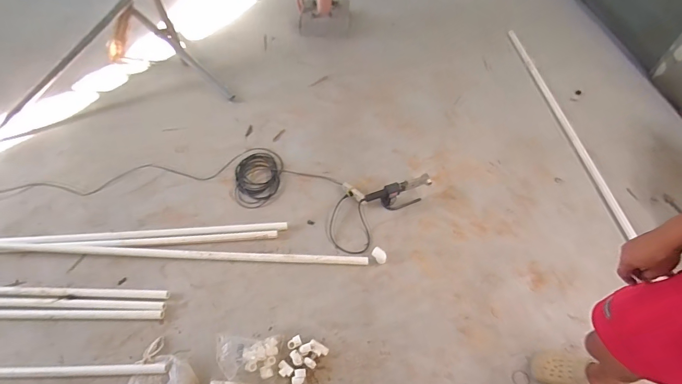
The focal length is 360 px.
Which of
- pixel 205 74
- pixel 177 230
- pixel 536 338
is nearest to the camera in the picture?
pixel 536 338

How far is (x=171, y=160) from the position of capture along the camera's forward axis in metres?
1.888

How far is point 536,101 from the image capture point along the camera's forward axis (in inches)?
85.19

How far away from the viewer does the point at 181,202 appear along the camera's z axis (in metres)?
1.752

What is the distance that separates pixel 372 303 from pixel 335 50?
1.834m

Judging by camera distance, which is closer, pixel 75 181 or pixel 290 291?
pixel 290 291

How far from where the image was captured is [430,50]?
8.569ft

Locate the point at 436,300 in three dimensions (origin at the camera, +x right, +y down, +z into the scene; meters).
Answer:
(0.386, 0.441, 1.476)

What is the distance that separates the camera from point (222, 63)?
250.1 cm

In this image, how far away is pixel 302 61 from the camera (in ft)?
8.240

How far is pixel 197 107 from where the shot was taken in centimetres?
214.3

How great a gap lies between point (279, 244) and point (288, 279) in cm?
18.6

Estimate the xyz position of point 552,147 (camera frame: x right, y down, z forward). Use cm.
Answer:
(117.3, -24.4, 201.4)

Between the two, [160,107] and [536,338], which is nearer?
[536,338]

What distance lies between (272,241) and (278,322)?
35.8 centimetres

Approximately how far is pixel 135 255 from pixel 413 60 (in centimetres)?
211.9

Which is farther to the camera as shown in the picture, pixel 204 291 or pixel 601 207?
pixel 601 207

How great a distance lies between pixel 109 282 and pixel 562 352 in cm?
176.2

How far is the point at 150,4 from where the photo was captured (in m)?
2.071

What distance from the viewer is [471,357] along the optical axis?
4.580 feet

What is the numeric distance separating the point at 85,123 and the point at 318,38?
157.2cm

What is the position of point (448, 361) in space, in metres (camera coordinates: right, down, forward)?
(0.408, 0.643, 1.379)

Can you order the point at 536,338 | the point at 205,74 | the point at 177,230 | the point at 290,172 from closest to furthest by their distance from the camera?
the point at 536,338, the point at 177,230, the point at 290,172, the point at 205,74
